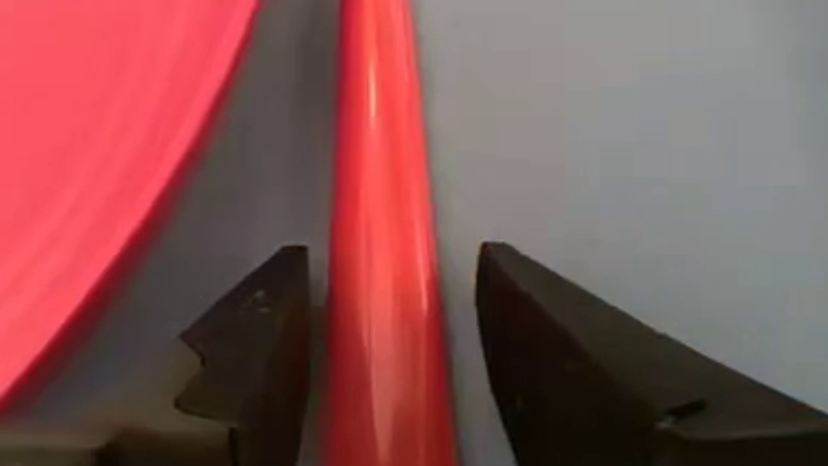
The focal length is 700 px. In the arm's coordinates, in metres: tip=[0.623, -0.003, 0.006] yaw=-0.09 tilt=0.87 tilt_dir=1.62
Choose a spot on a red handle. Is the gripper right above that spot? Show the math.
Red handle: at (378, 182)
Where the gripper would land: (393, 287)
Offset right in the picture ≈ -0.001 m
Offset up in the picture ≈ 0.011 m
Picture right, in the arm's axes = (cos(yaw), sin(yaw)) = (cos(-0.09), sin(-0.09)) = (0.996, -0.090)
Picture up, in the arm's axes = (-sin(yaw), cos(yaw)) = (0.090, 0.996)
Move = offset right * picture right + offset up * picture up = -0.001 * (0.996, -0.090) + 0.011 * (0.090, 0.996) = (0.000, 0.011) m
New position = tip + move = (0.623, -0.003) + (0.000, 0.011) = (0.623, 0.008) m
Distance to move = sqrt(0.000^2 + 0.011^2) = 0.011 m
Lined up (within 0.02 m)? 0.011 < 0.02, so yes
